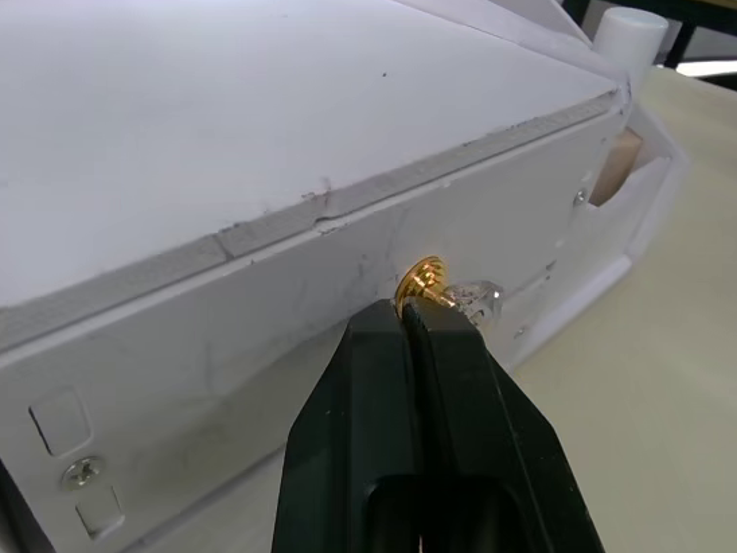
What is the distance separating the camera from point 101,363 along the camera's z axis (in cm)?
6.2

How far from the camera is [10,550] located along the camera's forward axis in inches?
2.85

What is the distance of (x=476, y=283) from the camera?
124 mm

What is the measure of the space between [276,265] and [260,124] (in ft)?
0.099

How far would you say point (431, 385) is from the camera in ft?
0.235

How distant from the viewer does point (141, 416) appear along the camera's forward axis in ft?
0.235

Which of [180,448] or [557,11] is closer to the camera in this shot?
[180,448]

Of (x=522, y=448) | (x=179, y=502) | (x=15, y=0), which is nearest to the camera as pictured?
(x=522, y=448)

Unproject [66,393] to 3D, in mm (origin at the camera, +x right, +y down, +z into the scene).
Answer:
(-36, 14, 61)

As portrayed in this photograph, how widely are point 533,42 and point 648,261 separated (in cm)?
19.4

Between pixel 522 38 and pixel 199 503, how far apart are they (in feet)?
0.491

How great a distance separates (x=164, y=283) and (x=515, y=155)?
0.073 metres

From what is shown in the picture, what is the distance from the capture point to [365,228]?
0.278ft

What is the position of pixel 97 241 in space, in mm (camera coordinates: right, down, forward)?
(-34, -4, 64)

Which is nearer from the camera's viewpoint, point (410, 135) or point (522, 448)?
point (522, 448)

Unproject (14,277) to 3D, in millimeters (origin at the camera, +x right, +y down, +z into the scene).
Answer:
(-40, 0, 58)

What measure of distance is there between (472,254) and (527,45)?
7.9 centimetres

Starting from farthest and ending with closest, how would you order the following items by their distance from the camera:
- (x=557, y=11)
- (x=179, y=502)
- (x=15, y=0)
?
(x=557, y=11)
(x=15, y=0)
(x=179, y=502)

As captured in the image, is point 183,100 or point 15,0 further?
point 15,0

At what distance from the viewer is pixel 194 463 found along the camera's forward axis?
85 millimetres

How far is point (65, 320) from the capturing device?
0.194 feet

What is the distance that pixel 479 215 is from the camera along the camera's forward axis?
0.109 meters
